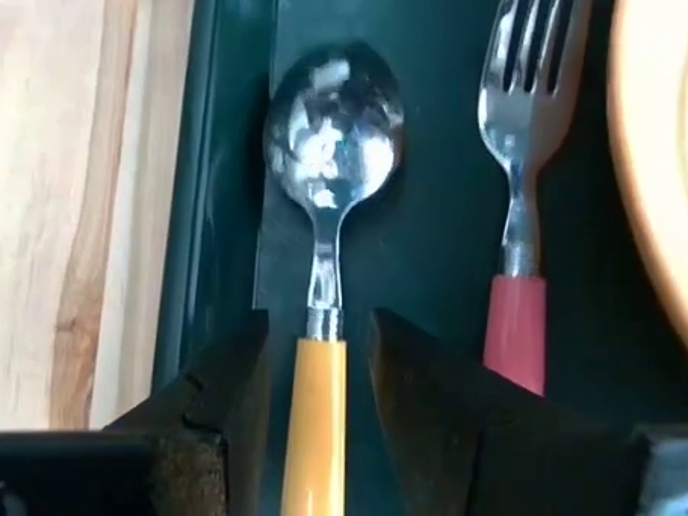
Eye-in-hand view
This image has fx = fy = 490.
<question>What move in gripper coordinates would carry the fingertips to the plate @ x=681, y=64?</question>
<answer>right 8.4cm, up 5.6cm, forward 2.5cm</answer>
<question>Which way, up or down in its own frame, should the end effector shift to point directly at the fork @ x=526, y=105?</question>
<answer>up</answer>
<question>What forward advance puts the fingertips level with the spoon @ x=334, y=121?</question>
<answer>4.4cm</answer>
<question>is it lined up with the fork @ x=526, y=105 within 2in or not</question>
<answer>nope</answer>
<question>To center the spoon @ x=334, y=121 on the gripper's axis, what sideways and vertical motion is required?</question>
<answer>right 0.6cm, up 4.0cm</answer>
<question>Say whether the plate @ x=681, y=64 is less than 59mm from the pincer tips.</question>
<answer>nope</answer>
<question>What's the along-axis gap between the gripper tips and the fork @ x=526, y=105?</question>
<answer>4.2cm</answer>
